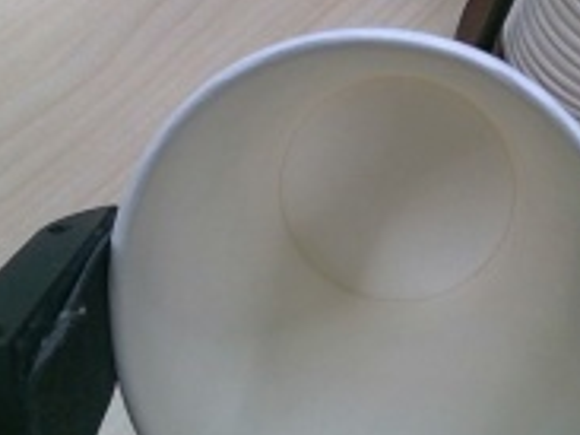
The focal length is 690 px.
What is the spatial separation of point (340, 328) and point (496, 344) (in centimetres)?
2.8

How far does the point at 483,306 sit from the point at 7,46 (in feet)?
0.654

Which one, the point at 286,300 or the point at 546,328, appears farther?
the point at 286,300

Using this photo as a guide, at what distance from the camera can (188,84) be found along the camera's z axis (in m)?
0.241

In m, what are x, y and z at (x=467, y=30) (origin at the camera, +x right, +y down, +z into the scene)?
(0.062, -0.066, 0.242)

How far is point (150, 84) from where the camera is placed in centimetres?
24.0

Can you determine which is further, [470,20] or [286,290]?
[470,20]

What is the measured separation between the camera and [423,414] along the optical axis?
10.1 cm

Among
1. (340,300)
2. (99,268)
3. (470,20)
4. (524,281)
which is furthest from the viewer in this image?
(470,20)

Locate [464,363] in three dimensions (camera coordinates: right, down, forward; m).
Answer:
(0.027, 0.023, 0.109)

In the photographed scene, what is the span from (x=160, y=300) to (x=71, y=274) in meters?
0.016

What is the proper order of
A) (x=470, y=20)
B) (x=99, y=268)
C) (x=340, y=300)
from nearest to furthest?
(x=99, y=268) < (x=340, y=300) < (x=470, y=20)

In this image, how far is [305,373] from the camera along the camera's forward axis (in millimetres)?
110

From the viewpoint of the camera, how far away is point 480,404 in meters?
0.099

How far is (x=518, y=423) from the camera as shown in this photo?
93 mm

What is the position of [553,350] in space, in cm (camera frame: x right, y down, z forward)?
(3.6, 1.8, 9.5)

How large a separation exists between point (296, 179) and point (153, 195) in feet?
0.132

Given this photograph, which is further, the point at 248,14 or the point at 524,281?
the point at 248,14

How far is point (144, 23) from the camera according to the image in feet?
0.819

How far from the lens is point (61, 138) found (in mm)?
232

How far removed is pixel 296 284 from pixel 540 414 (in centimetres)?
4.9

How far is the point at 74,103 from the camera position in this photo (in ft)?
0.777

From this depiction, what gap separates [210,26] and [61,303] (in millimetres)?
191
